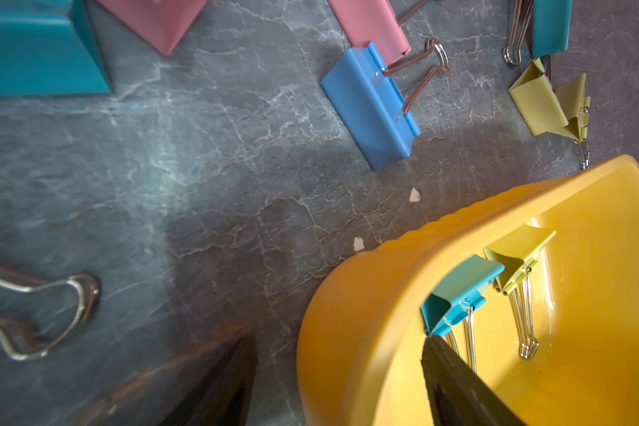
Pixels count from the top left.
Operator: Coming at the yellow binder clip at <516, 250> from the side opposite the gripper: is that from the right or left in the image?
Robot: Right
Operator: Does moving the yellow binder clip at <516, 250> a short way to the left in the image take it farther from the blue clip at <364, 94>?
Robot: No
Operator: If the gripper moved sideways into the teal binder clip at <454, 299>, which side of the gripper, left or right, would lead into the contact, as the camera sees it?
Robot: Right
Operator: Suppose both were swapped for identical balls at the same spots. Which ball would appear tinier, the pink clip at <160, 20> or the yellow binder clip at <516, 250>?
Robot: The yellow binder clip
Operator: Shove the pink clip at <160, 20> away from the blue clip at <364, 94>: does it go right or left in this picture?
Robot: Left
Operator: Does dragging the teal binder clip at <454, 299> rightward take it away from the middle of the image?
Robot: Yes
